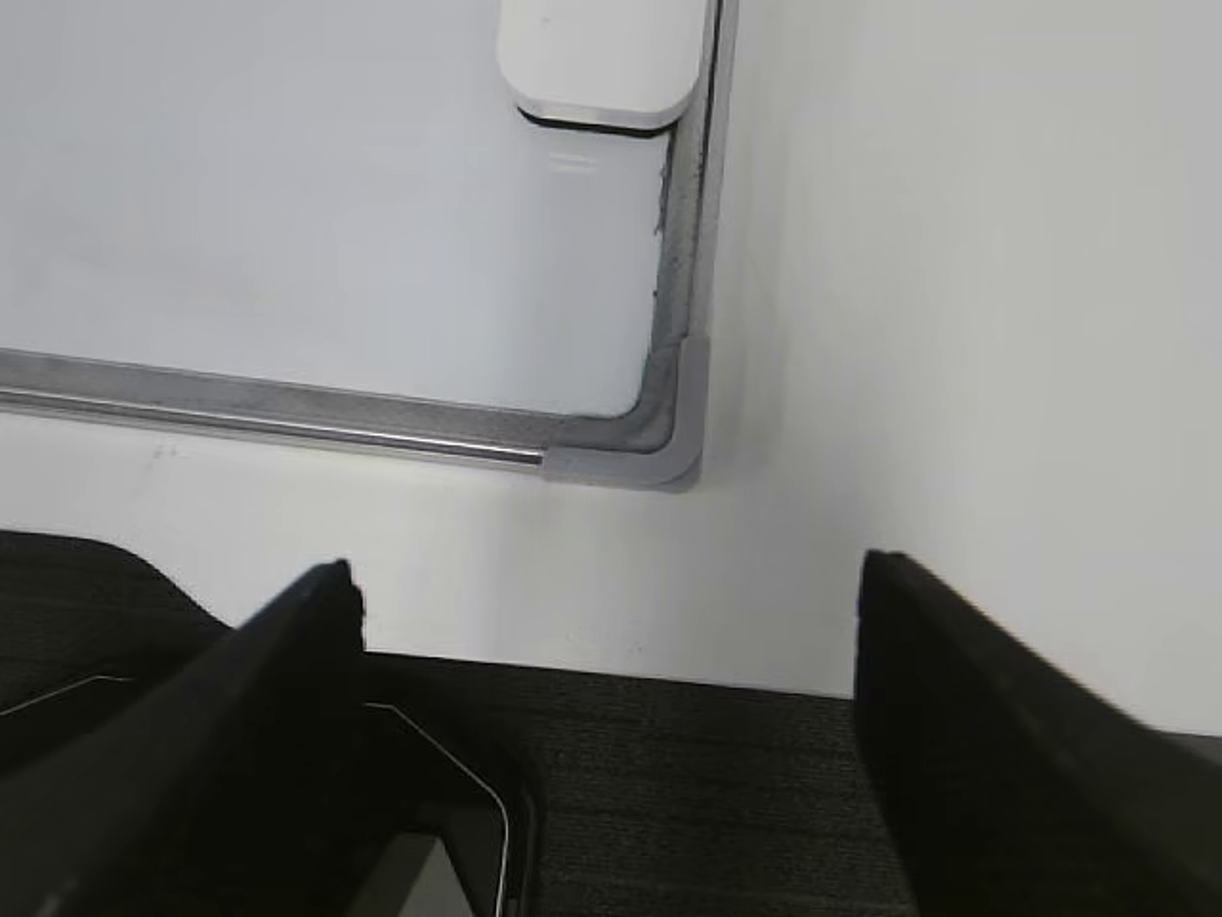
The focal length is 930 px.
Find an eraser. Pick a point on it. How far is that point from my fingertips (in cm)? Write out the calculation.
Where the fingertips would meet: pixel (606, 620), depth ≈ 12.1 cm
Eraser: pixel (596, 58), depth ≈ 28.2 cm
Ahead = object depth - fingertip depth = 28.2 - 12.1 = 16.1 cm
Right of the fingertips ≈ -0.4 cm
Down from the fingertips ≈ -13.5 cm
Total distance = √(ahead² + right² + down²) = √(16.1² + (-0.4)² + (-13.5)²) = 21.0 cm
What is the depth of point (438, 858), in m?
0.83
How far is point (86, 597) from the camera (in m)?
0.97
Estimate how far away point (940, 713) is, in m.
0.09
